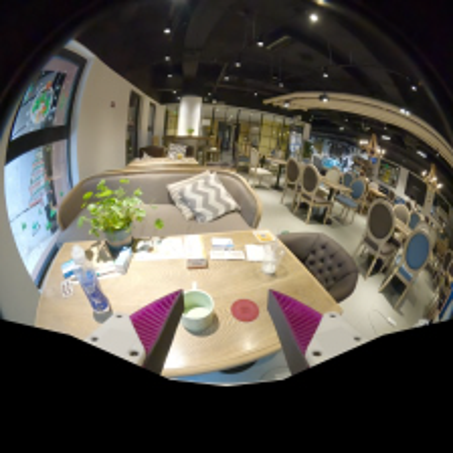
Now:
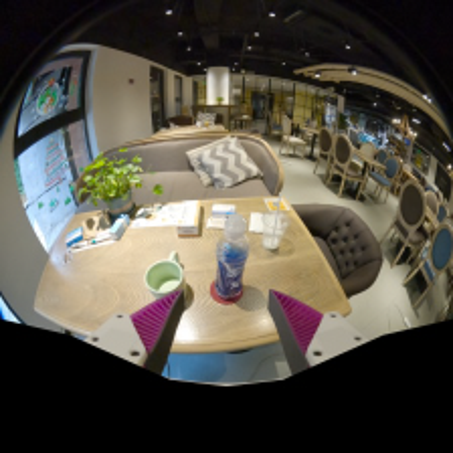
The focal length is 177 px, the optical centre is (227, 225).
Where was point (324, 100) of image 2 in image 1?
[289, 128]
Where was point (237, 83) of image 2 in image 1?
[207, 114]
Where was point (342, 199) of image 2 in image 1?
[310, 225]
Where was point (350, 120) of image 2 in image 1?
[315, 146]
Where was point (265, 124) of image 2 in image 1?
[231, 155]
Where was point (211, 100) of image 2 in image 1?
[182, 130]
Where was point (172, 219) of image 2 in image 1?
[176, 252]
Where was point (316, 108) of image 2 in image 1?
[282, 137]
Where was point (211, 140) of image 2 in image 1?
[191, 174]
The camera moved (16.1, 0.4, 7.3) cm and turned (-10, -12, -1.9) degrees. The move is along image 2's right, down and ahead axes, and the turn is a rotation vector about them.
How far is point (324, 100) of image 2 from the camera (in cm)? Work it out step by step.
In image 1: (289, 128)
Lens distortion: too large to triangulate
Estimated depth ≈ 469.0 cm
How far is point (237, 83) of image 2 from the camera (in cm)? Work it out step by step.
In image 1: (207, 114)
Lens distortion: too large to triangulate
Estimated depth ≈ 460.1 cm
